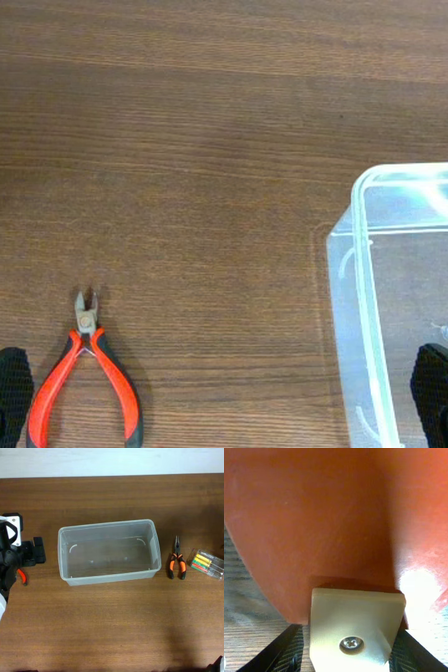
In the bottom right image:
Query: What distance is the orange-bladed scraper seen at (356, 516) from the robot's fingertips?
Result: approx 0.055 metres
